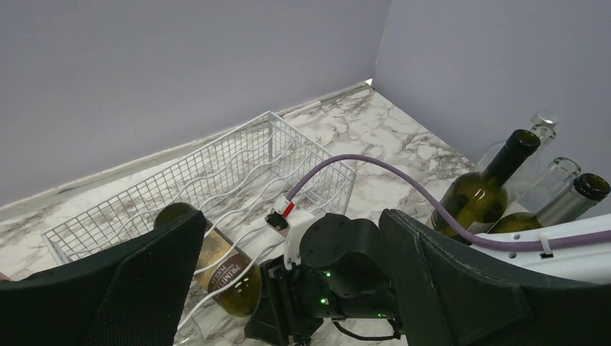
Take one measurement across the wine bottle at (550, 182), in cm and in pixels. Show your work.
True span ≈ 8.1 cm
Endpoints: (526, 207), (573, 160)
Span in the image = √((573 - 526)² + (207 - 160)²) = 66 px
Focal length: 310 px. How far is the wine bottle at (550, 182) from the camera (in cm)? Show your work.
Depth = focal length × true span / span in the image = 310 × 8.1 / 66 = 38.0 cm
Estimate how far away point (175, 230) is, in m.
0.116
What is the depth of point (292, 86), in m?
0.791
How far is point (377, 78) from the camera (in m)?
0.951
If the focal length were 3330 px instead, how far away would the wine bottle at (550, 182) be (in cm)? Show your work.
Depth = focal length × true span / span in the image = 3330 × 8.1 / 66 = 408.7 cm
